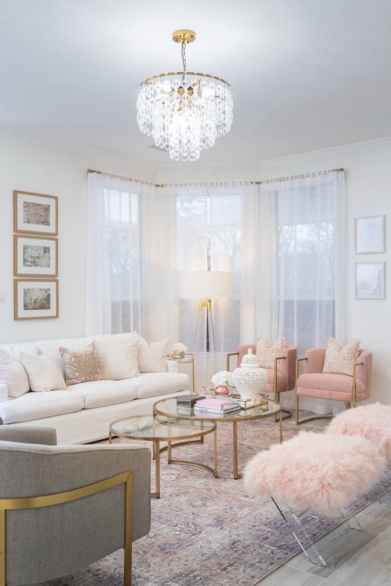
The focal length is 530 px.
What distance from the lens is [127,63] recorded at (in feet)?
12.2

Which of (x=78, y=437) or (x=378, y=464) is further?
(x=78, y=437)

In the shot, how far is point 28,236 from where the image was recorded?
5.25 m

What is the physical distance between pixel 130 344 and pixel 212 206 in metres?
2.12

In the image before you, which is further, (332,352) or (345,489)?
(332,352)

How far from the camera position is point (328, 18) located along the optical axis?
309 centimetres

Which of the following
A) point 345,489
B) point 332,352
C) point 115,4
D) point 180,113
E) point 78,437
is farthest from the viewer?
point 332,352

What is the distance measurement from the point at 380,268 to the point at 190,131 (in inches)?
115

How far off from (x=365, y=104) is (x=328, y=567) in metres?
3.62

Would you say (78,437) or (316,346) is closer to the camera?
(78,437)

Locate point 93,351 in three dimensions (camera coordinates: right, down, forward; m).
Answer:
(-0.98, 0.56, 5.12)

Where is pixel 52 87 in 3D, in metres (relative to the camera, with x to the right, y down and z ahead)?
(-1.11, -1.58, 4.11)

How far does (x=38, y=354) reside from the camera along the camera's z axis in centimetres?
495

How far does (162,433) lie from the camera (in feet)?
11.5

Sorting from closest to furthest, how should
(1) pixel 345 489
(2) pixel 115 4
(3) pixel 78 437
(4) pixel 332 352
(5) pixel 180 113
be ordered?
(1) pixel 345 489, (2) pixel 115 4, (5) pixel 180 113, (3) pixel 78 437, (4) pixel 332 352

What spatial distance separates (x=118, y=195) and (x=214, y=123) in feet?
8.92

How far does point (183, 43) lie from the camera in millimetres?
3416

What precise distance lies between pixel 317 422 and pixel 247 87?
10.9 ft

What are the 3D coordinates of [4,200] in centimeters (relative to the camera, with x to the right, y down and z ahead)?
(-182, -88, 508)

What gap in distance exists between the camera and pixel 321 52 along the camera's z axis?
11.6 ft

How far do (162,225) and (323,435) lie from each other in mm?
4108

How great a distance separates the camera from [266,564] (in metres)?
2.53

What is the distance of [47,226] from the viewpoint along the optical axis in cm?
541
